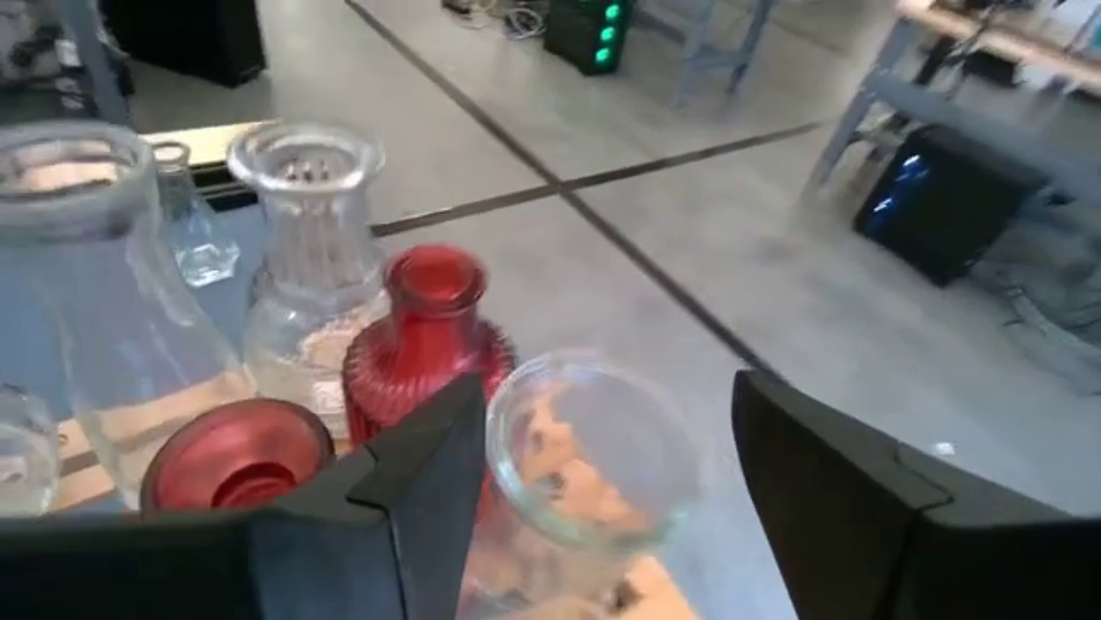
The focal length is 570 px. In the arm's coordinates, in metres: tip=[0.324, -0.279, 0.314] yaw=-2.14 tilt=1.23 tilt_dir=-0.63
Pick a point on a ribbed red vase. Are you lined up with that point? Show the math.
Ribbed red vase: pixel (434, 343)
Spot straight below the gripper: (589, 443)
Offset right in the image ≈ -0.039 m
Offset up in the image ≈ 0.051 m
Image right, in the arm's axes = (cos(yaw), sin(yaw)) = (cos(-2.14), sin(-2.14)) = (-0.539, -0.842)
Image up, in the arm's axes = (-sin(yaw), cos(yaw)) = (0.842, -0.539)
Move = offset right × image right + offset up × image up = -0.039 × (-0.539, -0.842) + 0.051 × (0.842, -0.539) = (0.064, 0.005) m
Target = tip + move = (0.324, -0.279) + (0.064, 0.005) = (0.388, -0.274) m
Distance to move = √(0.064² + 0.005²) = 0.064 m
Lined up (within 0.02 m)? 0.064 ≥ 0.02, so no
